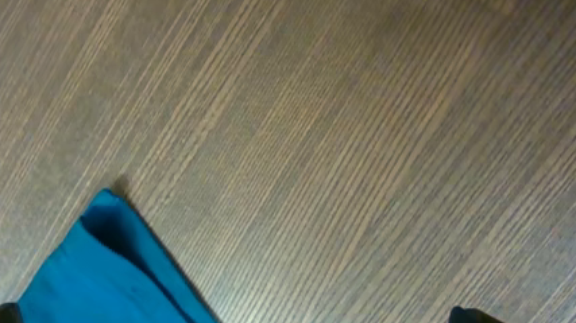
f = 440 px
range to the shirt at (128, 316) ... 248 millimeters
distance camera to the spot at pixel (204, 10) ... 251 millimeters
sensor-to-spot at pixel (346, 220) distance ... 230 millimeters
Distance (the spot at pixel (346, 109), the shirt at (128, 316)) ... 172 millimeters
camera range to the spot at pixel (346, 109) ... 233 millimeters
measured depth of the spot at pixel (443, 226) ... 222 millimeters
